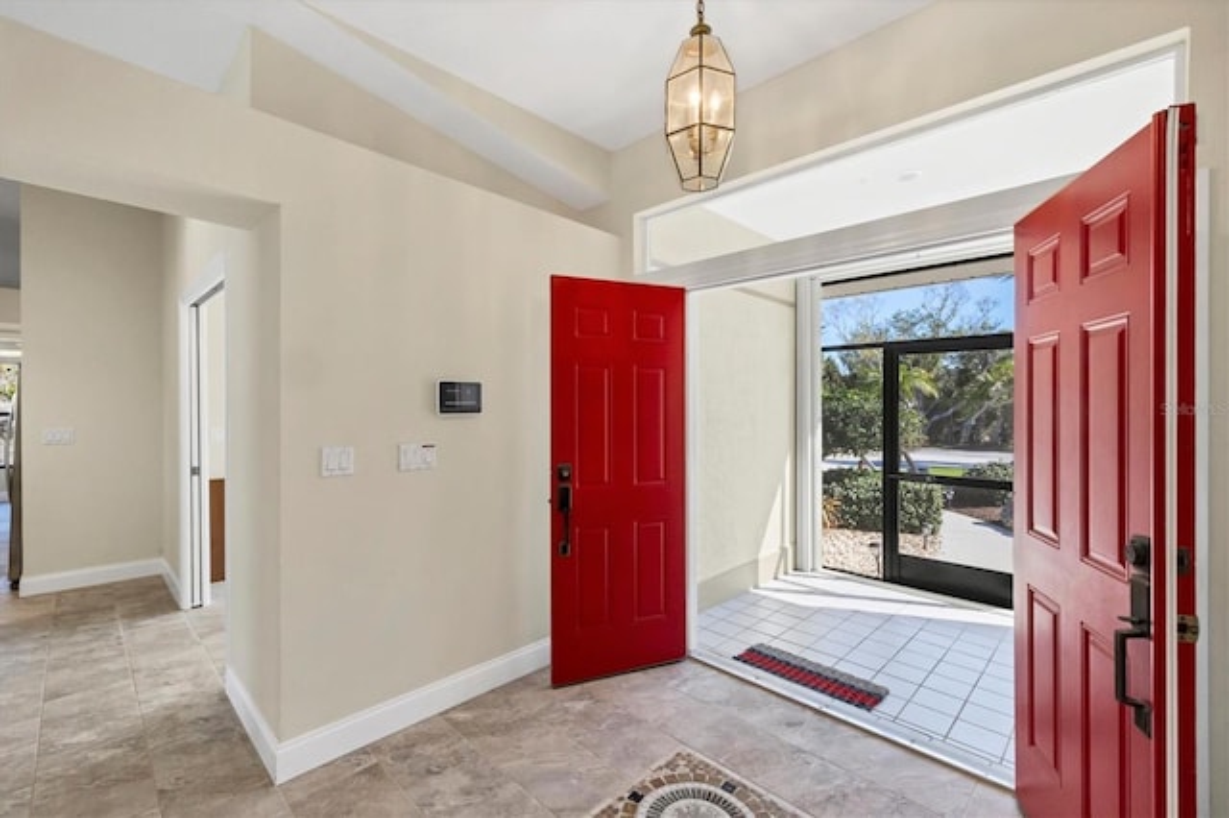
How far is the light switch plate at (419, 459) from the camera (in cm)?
271.7
